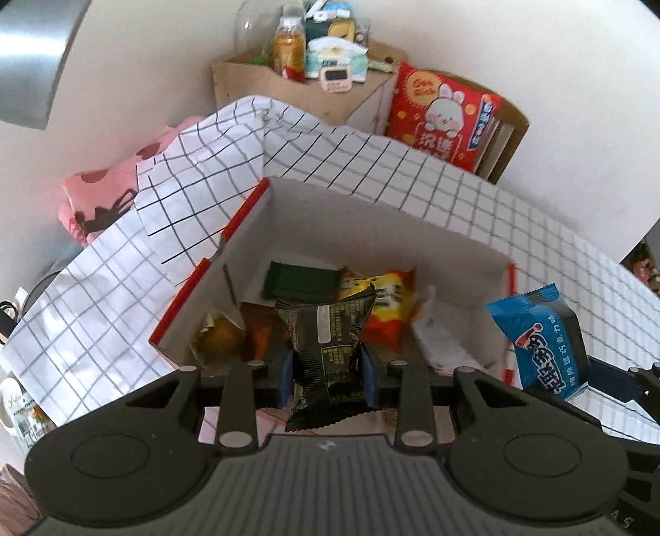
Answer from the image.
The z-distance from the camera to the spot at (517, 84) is 757 mm.
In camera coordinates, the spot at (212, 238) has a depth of 394 mm.
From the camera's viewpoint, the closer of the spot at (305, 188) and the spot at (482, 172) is the spot at (305, 188).
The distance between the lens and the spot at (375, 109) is 767 mm.
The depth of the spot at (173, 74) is 483 mm.
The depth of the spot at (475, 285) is 322 mm.
